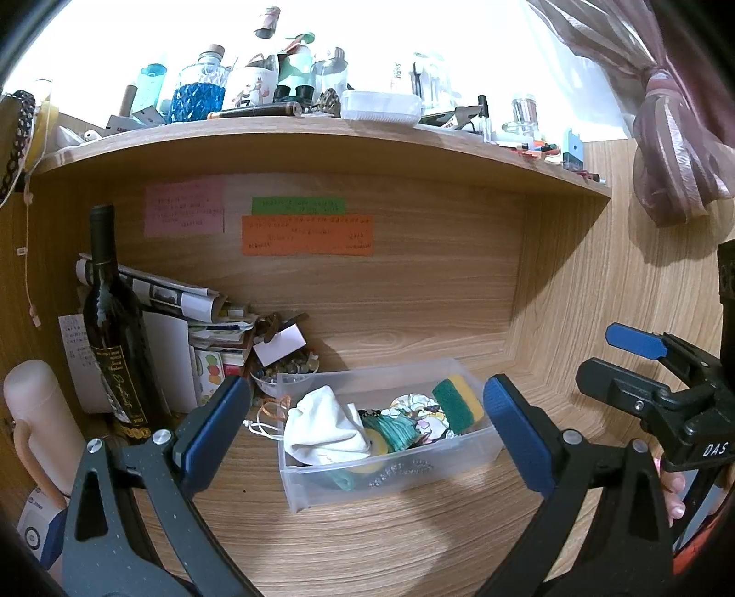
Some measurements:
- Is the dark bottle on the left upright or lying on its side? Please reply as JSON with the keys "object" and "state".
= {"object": "dark bottle", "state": "upright"}
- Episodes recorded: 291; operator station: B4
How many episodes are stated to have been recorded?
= A total of 291 episodes have been recorded.
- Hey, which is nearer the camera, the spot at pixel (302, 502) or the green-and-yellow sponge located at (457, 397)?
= spot at pixel (302, 502)
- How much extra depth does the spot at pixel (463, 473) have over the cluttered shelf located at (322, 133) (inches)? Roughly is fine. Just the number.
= 3
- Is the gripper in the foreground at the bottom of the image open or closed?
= The gripper in the foreground is open.
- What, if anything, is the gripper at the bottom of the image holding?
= The gripper at the bottom of the image is not holding anything.
